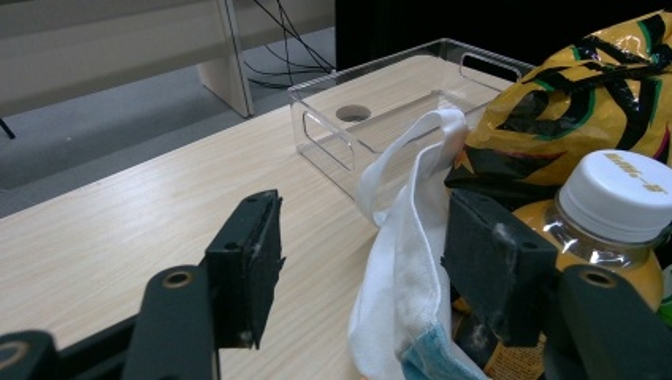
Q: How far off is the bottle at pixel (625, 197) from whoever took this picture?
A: I'd estimate 4.2 in.
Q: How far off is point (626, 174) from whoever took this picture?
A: I'd estimate 4.4 in.
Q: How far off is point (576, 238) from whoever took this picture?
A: I'd estimate 4.8 in.
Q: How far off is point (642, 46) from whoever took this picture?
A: I'd estimate 6.7 in.
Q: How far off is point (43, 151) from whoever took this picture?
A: I'd estimate 61.9 in.
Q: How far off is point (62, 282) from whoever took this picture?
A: I'd estimate 11.2 in.
